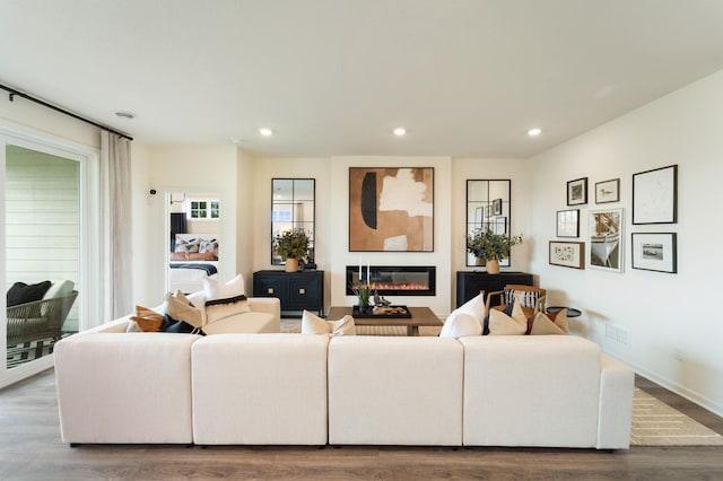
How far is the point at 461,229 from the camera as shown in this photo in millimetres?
5785

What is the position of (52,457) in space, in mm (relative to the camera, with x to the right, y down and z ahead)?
(-1846, 1299, 2062)

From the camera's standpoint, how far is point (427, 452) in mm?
2094

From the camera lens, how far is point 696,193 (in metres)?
2.85

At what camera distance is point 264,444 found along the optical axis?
2.10 meters

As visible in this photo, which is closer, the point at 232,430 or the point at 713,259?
the point at 232,430

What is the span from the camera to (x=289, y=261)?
5449mm

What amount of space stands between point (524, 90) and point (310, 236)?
12.5 ft

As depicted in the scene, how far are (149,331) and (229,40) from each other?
200 cm

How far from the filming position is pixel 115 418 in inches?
82.4

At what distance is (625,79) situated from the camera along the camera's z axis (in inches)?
110

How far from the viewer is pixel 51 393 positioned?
2.91 m

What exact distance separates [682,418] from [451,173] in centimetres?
400

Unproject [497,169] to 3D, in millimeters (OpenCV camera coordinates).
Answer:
(2269, -1177, 5754)

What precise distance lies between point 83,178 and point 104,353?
2.88 metres

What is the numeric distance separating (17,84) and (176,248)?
493 centimetres

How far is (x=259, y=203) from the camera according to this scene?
19.1 ft

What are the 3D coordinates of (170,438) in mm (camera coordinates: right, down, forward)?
(-1167, 1208, 2104)

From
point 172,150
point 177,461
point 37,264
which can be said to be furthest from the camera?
point 172,150

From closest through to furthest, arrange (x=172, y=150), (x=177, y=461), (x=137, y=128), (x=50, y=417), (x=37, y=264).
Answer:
1. (x=177, y=461)
2. (x=50, y=417)
3. (x=37, y=264)
4. (x=137, y=128)
5. (x=172, y=150)

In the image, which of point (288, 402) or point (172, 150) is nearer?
point (288, 402)

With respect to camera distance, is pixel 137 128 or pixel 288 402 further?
pixel 137 128

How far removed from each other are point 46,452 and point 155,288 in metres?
3.16
